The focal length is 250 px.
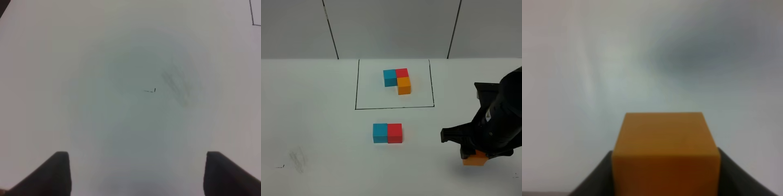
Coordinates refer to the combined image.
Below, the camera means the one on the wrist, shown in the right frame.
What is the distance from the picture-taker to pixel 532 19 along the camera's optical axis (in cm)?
26.6

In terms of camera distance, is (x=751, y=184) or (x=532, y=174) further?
(x=532, y=174)

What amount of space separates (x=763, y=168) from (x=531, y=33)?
10.42 inches

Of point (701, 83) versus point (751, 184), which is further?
point (701, 83)

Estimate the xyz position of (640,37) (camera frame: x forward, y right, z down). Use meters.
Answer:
(0.259, -0.013, -0.063)

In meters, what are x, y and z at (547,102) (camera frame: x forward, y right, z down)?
(0.290, -0.123, 0.004)

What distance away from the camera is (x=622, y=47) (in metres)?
0.264

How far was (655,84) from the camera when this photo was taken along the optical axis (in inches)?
10.71

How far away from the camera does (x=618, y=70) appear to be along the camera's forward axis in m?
0.271

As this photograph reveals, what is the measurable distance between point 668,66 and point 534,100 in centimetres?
16.0

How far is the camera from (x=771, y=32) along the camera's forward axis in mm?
247

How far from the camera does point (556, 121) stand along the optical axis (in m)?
0.296

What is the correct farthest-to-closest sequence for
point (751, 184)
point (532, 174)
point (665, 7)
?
point (532, 174), point (665, 7), point (751, 184)

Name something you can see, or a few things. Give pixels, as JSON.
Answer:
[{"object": "orange block", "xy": [665, 151]}]

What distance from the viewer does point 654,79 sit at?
0.887 ft

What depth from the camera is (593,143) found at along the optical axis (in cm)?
29.8

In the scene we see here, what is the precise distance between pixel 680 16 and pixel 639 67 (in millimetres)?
67

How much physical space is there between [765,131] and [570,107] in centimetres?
22.1
